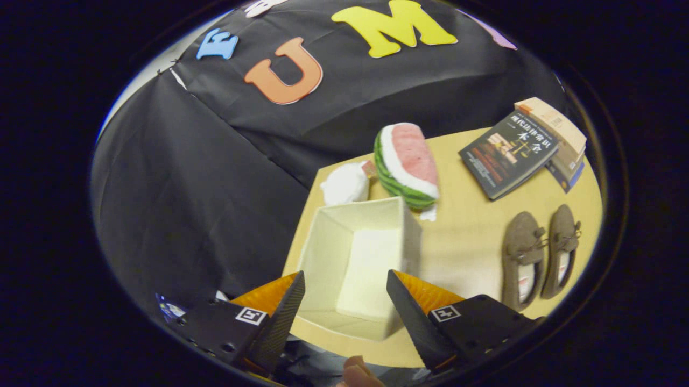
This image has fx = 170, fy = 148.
The camera sees the plush watermelon slice at (408, 164) at a depth of 35.2 cm.
Of the cream fabric storage box at (356, 258) and the pale wooden bench at (468, 236), the shallower in depth is the pale wooden bench.
The depth of the point at (284, 235) is 92.4 cm.
The z-distance from the camera to the point at (275, 219) is 89.4 cm.
The small white soft toy at (345, 184) has a depth from the camera of 44.6 cm.
For the point at (374, 207) versus the point at (394, 239), the deeper object is the point at (394, 239).
From the viewpoint of this photo, the point at (227, 115) is 65.9 cm away.
